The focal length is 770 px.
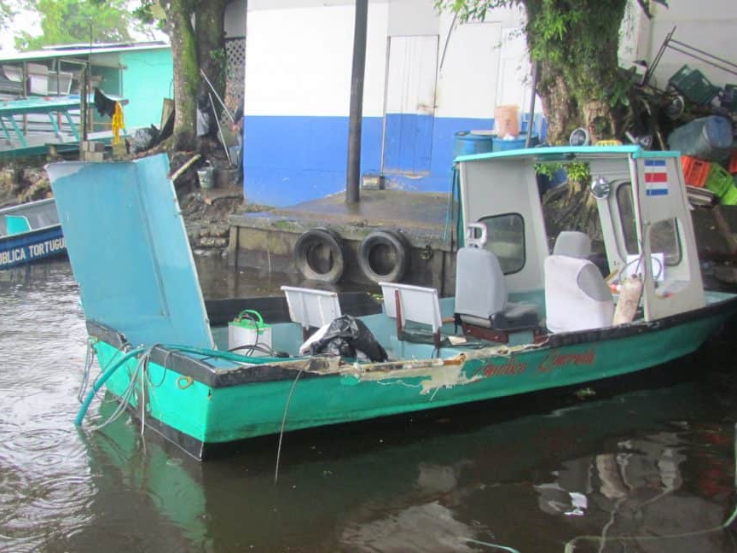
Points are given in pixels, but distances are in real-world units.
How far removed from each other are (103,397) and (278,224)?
5.94 meters

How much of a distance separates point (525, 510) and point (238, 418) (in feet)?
6.32

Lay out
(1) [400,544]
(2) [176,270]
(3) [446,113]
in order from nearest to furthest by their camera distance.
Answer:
(1) [400,544] → (2) [176,270] → (3) [446,113]

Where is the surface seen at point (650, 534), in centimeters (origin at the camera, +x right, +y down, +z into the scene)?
(168, 154, 457)

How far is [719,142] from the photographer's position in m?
10.4

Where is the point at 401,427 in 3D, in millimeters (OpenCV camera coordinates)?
(255, 1175, 5963)

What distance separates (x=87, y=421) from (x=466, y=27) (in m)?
9.16

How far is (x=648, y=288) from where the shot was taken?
6583 millimetres

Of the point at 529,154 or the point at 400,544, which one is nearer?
the point at 400,544

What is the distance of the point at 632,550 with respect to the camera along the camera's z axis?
436 centimetres

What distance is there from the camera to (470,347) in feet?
21.9

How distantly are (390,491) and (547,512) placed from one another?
3.30ft

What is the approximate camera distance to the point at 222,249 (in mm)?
13466

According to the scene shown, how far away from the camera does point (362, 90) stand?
41.4ft

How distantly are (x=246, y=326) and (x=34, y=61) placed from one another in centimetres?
1753

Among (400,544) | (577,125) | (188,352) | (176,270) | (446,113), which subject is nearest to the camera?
(400,544)

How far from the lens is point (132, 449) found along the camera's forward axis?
5560 millimetres

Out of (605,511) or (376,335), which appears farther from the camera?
(376,335)

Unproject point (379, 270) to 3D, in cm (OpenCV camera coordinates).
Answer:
(16, -9, 1128)

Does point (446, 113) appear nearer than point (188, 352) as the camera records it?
No

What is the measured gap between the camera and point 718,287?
356 inches

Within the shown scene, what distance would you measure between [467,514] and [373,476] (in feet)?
2.51

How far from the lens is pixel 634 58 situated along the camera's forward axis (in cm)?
1201
